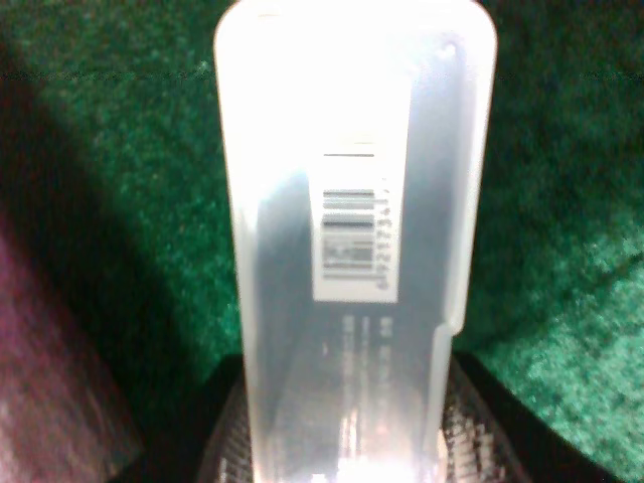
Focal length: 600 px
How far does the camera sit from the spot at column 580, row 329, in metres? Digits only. 0.178
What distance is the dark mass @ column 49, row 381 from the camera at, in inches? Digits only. 5.8
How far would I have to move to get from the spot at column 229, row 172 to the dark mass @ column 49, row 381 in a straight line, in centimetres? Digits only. 6.6
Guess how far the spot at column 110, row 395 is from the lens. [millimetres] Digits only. 164
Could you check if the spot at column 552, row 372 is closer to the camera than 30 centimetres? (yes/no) Yes.
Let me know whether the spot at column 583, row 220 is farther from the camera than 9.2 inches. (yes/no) No.
